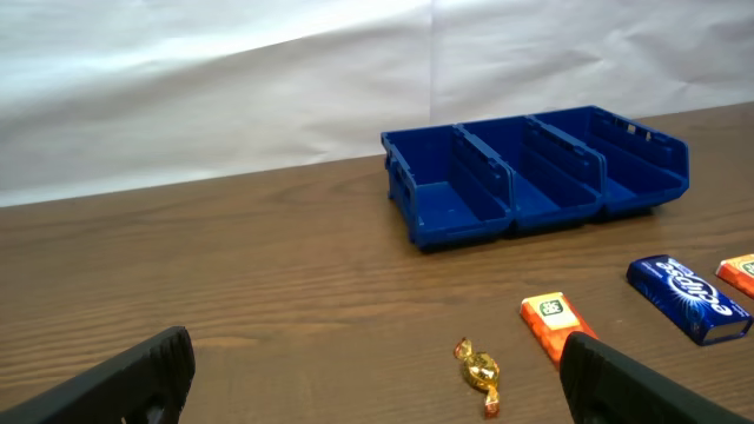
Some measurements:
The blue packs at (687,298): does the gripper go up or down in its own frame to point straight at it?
down
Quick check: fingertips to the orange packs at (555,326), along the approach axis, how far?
around 15.8 cm
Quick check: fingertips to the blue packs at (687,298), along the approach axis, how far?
around 17.3 cm
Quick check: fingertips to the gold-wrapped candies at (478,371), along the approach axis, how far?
around 12.3 cm
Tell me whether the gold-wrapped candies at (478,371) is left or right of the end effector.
right
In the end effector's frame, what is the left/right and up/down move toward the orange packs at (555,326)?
right 13.2 cm and down 13.2 cm
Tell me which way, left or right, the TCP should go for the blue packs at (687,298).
right
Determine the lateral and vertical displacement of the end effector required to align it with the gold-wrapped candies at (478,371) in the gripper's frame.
right 6.9 cm and down 14.4 cm
